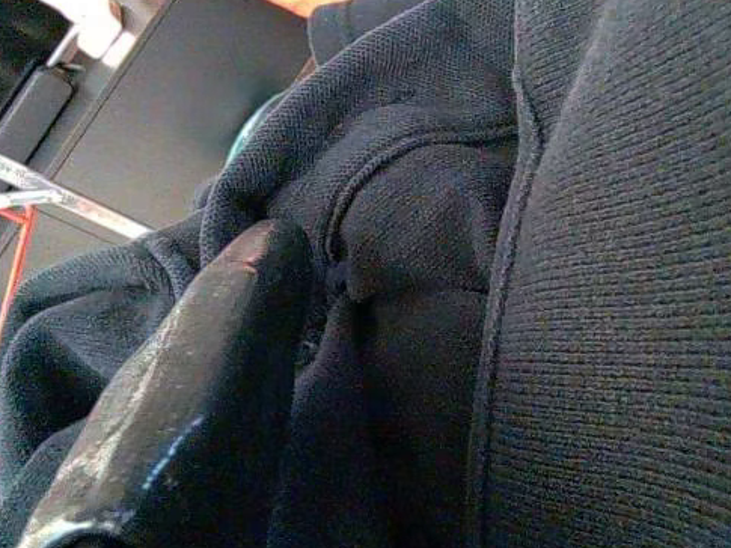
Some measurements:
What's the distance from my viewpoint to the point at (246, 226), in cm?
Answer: Roughly 10.3 cm from the viewpoint.
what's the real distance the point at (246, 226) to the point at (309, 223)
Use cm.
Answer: Approximately 1.1 cm.
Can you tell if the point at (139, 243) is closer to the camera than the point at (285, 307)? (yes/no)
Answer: no
